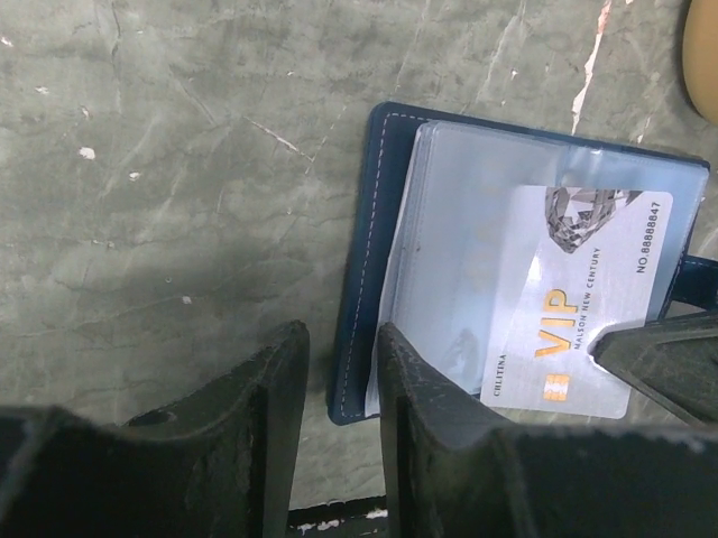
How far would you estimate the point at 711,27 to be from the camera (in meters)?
0.16

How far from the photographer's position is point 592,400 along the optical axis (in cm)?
19.1

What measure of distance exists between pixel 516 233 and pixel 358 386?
7.3cm

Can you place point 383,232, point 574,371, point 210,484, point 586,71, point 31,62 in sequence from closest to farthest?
point 210,484
point 31,62
point 383,232
point 586,71
point 574,371

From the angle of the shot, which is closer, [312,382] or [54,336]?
[54,336]

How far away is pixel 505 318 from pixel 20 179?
149mm

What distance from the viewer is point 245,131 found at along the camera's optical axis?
127mm

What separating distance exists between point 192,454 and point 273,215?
9.3cm

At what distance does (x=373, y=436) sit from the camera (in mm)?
178

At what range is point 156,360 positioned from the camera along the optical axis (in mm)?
137

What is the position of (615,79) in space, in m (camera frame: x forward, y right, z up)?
(0.171, 0.091, 0.068)

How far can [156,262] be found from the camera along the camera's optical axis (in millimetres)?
128

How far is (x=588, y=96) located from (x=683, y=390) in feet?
0.35

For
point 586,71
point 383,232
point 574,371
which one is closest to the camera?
point 383,232

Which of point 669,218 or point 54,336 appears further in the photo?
point 669,218

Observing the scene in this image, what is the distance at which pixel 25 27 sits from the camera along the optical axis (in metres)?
0.10

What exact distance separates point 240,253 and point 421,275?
5.5 cm

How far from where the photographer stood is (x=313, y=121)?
133mm

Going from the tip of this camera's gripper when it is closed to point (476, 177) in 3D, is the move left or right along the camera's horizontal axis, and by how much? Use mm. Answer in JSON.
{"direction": "right", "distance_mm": 42}

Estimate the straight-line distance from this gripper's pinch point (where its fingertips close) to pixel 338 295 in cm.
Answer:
1.1

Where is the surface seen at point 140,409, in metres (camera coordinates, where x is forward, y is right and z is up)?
(0.140, -0.063, -0.041)

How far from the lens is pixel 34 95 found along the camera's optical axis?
10.7 centimetres

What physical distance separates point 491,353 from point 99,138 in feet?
0.46

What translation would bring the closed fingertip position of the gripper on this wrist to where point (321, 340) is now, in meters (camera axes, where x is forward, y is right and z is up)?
(0.007, -0.006, -0.005)

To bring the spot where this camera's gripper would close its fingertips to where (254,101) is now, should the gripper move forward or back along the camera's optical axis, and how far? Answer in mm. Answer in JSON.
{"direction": "back", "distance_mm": 24}

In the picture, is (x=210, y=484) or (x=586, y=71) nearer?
(x=210, y=484)

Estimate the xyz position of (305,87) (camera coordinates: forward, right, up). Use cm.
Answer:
(13.0, -1.4, 4.8)
